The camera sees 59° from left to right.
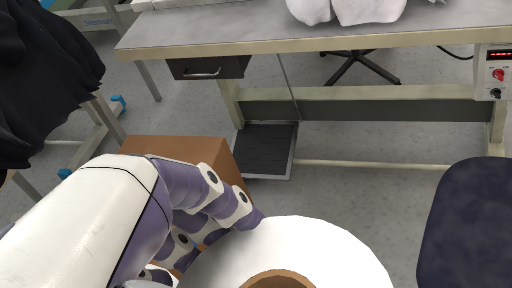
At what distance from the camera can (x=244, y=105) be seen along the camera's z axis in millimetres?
1901

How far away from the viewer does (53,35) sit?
1.092 meters

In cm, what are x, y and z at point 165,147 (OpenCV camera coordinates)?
(-26.9, 1.0, 134.1)

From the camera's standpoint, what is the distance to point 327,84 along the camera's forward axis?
2.143 metres

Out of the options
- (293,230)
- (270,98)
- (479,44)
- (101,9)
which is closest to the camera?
(293,230)

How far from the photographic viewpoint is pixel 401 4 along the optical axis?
3.455 feet

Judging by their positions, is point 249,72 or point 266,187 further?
point 249,72

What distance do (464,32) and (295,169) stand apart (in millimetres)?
1015

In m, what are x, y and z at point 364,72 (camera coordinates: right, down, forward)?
(0.534, -0.352, 2.225)

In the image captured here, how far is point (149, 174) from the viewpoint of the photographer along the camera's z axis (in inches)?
5.23

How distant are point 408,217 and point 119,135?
40.95 inches

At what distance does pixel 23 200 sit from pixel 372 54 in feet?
6.180

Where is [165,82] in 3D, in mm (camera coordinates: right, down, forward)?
(-524, -356, 2617)

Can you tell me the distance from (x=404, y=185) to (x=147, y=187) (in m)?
1.695

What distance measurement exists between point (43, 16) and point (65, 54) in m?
0.098

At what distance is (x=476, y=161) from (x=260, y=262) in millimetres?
1047

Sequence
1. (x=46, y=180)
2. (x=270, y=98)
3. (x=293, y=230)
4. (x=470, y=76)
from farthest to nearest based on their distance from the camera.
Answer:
(x=46, y=180) → (x=470, y=76) → (x=270, y=98) → (x=293, y=230)

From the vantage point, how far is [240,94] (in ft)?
6.163

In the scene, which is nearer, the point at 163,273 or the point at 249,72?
the point at 163,273

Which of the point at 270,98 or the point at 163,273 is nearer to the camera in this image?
the point at 163,273

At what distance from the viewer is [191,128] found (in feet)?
7.434

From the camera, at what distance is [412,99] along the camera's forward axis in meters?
1.612

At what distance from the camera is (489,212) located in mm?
989
